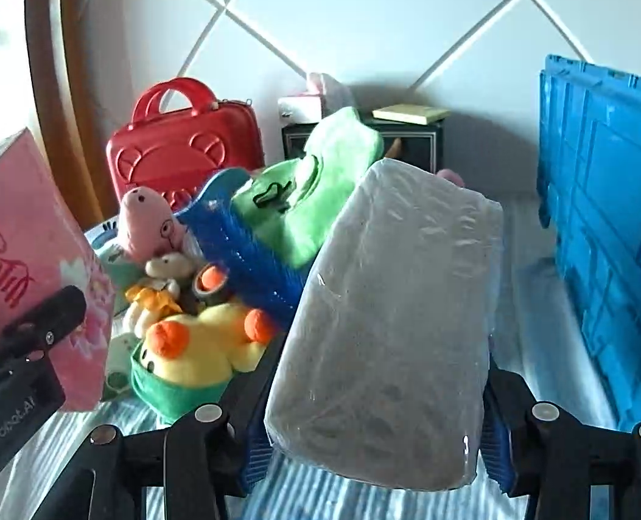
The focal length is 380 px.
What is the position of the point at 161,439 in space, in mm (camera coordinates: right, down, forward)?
(-38, 41, 74)

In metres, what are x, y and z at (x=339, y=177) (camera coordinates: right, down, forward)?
(0.019, -0.084, 0.379)

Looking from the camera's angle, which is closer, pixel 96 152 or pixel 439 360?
pixel 439 360

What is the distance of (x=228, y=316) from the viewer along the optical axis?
36.6 centimetres

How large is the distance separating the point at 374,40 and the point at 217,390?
65.5 cm

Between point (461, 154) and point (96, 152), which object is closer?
point (461, 154)

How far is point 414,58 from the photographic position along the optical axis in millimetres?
630

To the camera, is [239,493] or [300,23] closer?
[239,493]

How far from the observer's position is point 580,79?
288 mm

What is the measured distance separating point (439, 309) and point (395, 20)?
2.292ft

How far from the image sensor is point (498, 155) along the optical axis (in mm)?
675

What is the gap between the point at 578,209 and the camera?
32.4cm

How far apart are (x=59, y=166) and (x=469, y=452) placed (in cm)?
122.3

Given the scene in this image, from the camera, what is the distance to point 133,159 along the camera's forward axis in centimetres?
62.0

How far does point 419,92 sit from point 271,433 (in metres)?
0.719

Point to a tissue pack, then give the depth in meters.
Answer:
[391,331], 0.087 meters

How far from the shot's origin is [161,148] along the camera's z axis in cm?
61.5

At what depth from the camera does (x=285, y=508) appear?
0.893 ft
